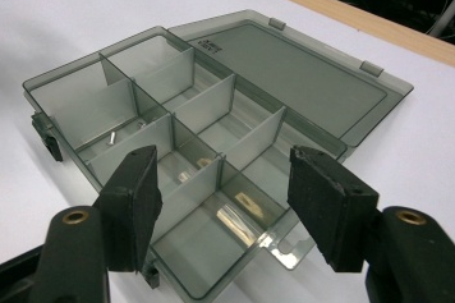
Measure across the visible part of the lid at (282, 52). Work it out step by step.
True size: about 20.1 cm
Edge pixels: (224, 15), (382, 117)
Size in the image = sqrt((382 - 224)^2 + (117 - 15)^2) = 188 px
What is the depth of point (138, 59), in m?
0.261
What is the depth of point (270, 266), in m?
0.168
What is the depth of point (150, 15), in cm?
35.3
